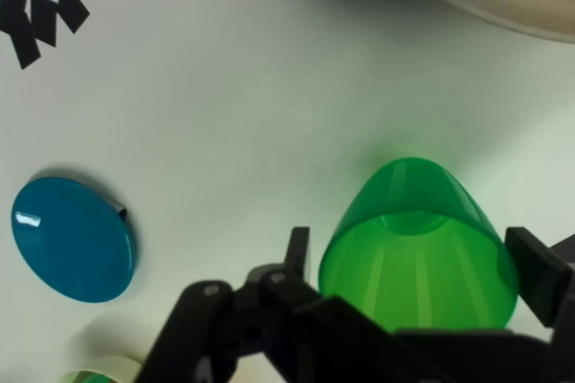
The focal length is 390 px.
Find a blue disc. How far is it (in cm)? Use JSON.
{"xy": [73, 239], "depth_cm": 27.7}
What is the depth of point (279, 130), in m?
0.229
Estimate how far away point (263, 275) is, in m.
0.118
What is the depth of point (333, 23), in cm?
20.4
